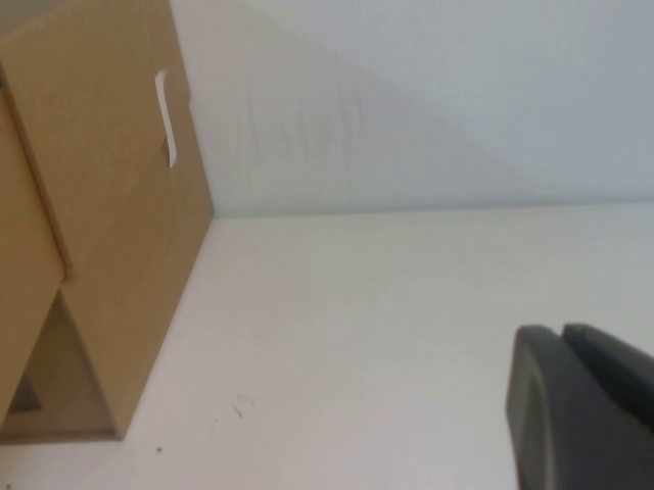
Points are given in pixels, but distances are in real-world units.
The estimated distance from the spot at pixel [334, 69] to the spot at pixel [281, 191] is 15.9 cm.
From the viewpoint of this photo, the spot at pixel [436, 295] is 56.3 cm away.
The spot at pixel [50, 304] sits 37.5 cm from the camera.
Depth-wise, of the spot at pixel [217, 469] and the spot at pixel [334, 69], the nearer is the spot at pixel [217, 469].
The camera sees the spot at pixel [571, 144] at a depth of 65.8 cm.
